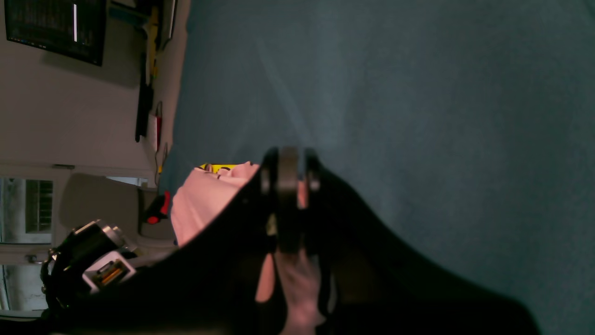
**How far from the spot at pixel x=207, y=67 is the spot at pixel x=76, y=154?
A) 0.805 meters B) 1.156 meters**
B) 1.156 meters

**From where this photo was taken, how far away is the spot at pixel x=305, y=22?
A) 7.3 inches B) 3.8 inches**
A) 7.3 inches

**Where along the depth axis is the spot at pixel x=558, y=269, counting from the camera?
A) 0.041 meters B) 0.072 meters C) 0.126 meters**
B) 0.072 meters

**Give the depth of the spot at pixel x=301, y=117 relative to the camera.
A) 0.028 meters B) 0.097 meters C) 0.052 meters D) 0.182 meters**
D) 0.182 meters

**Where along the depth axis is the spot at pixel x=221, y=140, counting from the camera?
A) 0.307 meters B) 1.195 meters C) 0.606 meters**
A) 0.307 meters

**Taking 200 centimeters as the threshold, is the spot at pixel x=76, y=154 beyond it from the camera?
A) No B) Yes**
A) No

